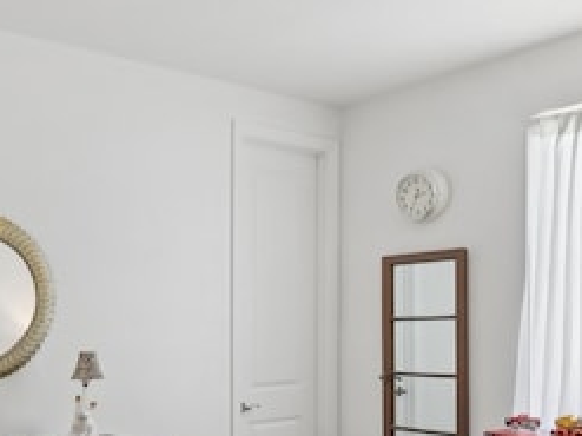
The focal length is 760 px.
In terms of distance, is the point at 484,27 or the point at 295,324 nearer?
the point at 484,27

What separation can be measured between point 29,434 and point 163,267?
110 cm

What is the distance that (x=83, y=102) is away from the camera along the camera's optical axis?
140 inches

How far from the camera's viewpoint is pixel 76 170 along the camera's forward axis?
349 cm

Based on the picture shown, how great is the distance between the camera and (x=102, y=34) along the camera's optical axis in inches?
135

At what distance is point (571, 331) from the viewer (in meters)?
3.73

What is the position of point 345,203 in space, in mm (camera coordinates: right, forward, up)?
(293, 4762, 67)

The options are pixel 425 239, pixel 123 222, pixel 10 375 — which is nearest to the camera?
pixel 10 375

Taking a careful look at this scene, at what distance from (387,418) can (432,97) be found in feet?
5.77

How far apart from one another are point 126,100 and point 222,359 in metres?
1.42

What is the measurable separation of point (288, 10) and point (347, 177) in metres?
1.58

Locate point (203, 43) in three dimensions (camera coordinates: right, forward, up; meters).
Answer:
(-0.42, 3.64, 0.79)

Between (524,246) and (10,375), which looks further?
(524,246)

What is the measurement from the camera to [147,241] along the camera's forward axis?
3.74m

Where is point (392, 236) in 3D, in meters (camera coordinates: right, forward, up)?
(0.54, 4.52, -0.12)

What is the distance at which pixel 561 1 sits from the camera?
3.51 m

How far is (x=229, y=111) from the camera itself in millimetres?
4220

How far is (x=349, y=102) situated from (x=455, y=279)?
1.24 meters

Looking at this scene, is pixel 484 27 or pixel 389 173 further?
pixel 389 173

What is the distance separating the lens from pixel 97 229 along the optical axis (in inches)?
139

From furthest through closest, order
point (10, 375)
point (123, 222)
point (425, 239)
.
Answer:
1. point (425, 239)
2. point (123, 222)
3. point (10, 375)

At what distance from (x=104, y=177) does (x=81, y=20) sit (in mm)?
727

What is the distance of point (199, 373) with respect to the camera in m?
3.89
